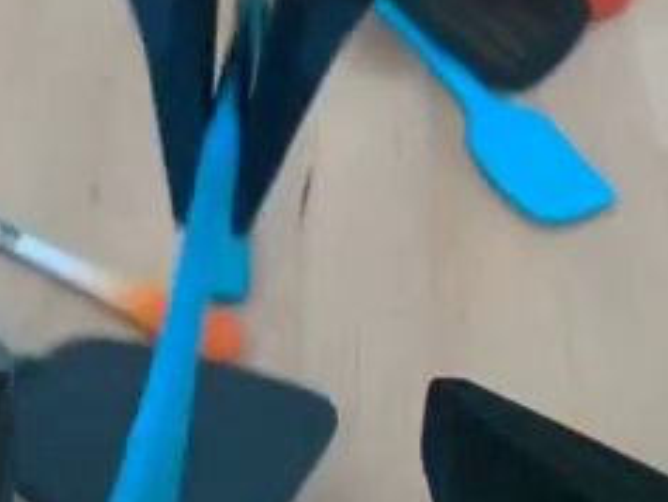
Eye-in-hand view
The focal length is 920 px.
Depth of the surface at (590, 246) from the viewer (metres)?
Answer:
About 0.382 m from the camera.
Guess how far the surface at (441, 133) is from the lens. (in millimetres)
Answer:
Roughly 412 mm from the viewpoint.
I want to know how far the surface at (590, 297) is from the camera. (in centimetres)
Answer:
Approximately 36.8 cm.
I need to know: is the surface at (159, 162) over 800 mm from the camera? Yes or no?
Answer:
No
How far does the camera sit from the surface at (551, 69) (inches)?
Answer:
The depth is 17.2 in.
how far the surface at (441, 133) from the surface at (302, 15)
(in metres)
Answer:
It's about 0.246 m.
